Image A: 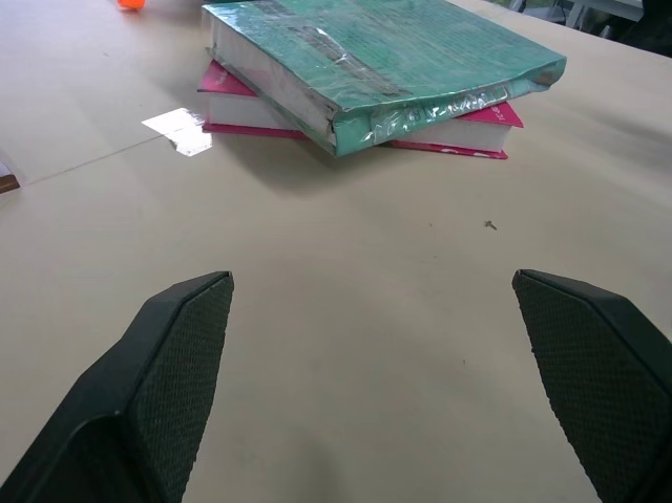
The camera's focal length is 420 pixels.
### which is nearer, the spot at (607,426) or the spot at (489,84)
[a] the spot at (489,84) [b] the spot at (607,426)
[b]

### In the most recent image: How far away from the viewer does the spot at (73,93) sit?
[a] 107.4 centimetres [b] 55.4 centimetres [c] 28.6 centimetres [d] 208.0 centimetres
[c]

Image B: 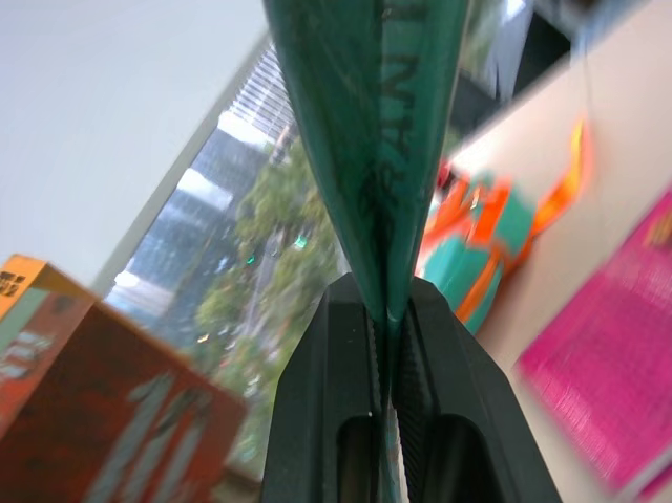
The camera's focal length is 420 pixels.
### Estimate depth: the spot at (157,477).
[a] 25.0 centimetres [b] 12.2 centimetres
[a]

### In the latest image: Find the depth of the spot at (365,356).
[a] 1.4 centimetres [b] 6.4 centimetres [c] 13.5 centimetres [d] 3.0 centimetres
[b]

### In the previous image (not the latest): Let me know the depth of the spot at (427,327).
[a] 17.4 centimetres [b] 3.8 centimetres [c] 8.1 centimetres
[a]

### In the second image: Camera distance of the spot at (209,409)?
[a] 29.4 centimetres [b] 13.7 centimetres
[a]

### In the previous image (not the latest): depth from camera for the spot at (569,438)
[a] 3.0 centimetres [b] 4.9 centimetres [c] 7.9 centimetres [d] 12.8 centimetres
[c]

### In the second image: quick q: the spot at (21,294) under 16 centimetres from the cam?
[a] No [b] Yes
[a]

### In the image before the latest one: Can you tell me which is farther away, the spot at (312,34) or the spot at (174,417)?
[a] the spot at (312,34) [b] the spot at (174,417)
[a]

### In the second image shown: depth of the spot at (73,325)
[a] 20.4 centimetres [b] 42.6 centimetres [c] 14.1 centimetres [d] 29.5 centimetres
[a]

